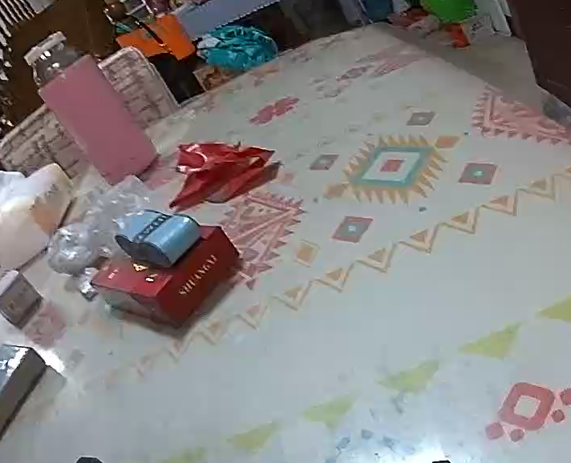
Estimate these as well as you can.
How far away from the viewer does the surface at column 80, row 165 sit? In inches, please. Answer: 39.2 inches
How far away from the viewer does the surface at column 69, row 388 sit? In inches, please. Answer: 10.1 inches
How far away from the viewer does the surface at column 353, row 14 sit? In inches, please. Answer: 148.0 inches
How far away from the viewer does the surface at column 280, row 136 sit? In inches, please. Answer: 15.8 inches
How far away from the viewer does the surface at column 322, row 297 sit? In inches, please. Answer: 8.5 inches
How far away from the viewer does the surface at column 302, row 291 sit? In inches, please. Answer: 8.9 inches
